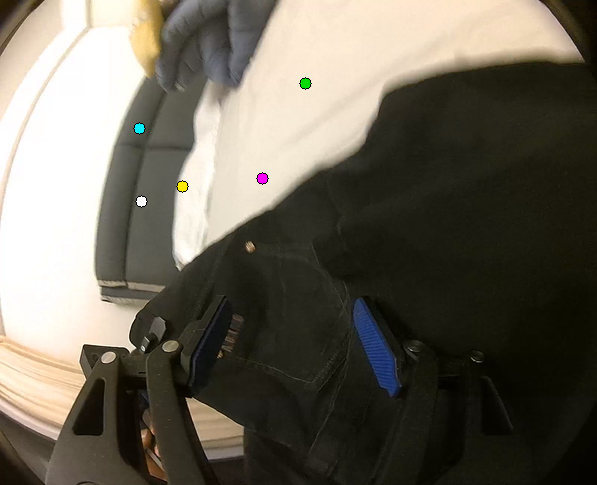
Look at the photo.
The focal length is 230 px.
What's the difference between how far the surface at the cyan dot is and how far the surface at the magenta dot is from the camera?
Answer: 36 inches.
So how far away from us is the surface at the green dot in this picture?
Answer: 10 inches.
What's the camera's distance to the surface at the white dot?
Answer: 51 inches.
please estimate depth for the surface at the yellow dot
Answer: 44 inches.
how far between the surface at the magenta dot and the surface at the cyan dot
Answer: 62 inches.
